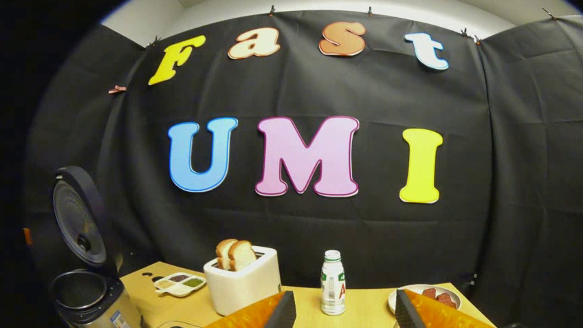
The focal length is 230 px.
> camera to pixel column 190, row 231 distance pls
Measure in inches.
30.4
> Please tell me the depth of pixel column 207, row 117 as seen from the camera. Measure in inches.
33.0
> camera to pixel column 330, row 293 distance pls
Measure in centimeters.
44.7
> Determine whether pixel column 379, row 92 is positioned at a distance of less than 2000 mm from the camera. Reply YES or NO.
YES.
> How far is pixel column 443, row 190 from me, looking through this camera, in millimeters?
700
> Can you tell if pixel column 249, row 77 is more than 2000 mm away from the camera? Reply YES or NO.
NO.
